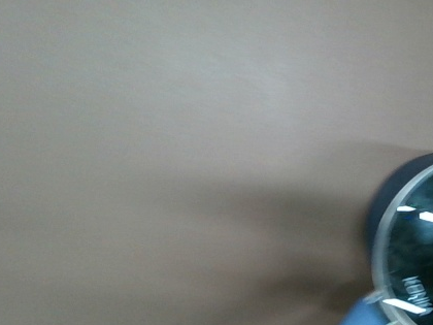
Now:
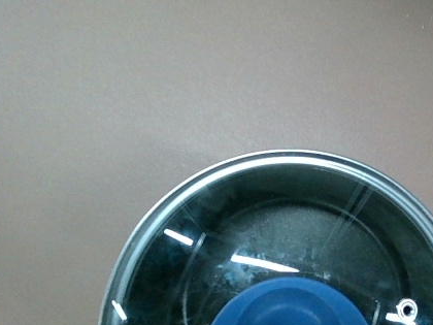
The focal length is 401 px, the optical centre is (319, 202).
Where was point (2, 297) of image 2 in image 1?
[258, 257]
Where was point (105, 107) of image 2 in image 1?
[294, 114]
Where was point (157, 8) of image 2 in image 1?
[314, 27]
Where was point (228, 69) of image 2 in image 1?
[376, 67]
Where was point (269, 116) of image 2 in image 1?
[412, 97]
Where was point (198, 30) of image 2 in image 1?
[349, 39]
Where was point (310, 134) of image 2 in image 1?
out of view
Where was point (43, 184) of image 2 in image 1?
[264, 178]
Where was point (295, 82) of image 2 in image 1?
[426, 67]
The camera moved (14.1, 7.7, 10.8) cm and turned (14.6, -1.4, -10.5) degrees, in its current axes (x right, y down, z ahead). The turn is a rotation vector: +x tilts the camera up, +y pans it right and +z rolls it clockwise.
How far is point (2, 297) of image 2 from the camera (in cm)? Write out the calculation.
Same point in image 1: (258, 257)
Lens distortion: small
Without the rotation = (258, 257) rotated by (-14.6, 1.4, 10.5) degrees = (245, 354)
Shift in x = 245 - 2 = 243 px
Pixels from centre = 245 - 319 = -74 px
Depth = (focal length * move right - pixels from centre * move ahead) / shift = (401 * 14.1 - (-74) * 10.8) / 243 = (5654.1 - (-799.2)) / 243 = 6453.3 / 243 = 26.6 cm
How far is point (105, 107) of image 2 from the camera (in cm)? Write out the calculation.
Same point in image 1: (294, 114)
Lens distortion: small
Without the rotation = (294, 114) rotated by (-14.6, 1.4, 10.5) degrees = (311, 215)
Shift in x = 311 - 105 = 206 px
Pixels from centre = 311 - 319 = -8 px
Depth = (focal length * move right - pixels from centre * move ahead) / shift = (401 * 14.1 - (-8) * 10.8) / 206 = (5654.1 - (-86.4)) / 206 = 5740.5 / 206 = 27.9 cm
